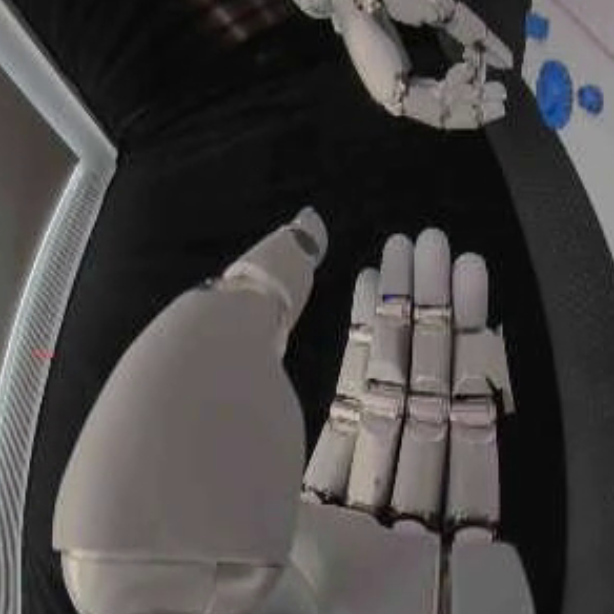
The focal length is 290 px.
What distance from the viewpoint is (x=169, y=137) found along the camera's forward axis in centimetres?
140.7

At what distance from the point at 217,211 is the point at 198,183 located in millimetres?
212

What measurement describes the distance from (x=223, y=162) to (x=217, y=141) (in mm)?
151

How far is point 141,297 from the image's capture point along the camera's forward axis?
0.985m

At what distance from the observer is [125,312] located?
981mm

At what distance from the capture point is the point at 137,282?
1.023m

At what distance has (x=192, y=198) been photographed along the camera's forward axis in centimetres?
111.3

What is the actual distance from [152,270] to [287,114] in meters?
0.743

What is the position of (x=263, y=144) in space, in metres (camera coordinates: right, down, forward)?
(-0.166, -0.525, 1.087)

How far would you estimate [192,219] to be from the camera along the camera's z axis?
106.0 cm

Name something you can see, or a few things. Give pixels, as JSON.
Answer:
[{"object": "gear", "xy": [554, 93]}]

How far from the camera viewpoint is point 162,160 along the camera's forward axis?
132.8 cm

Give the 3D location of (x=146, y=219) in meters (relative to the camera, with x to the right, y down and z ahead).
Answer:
(-0.725, -0.331, 1.171)

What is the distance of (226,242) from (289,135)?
423mm

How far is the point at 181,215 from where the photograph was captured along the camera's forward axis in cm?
109.3
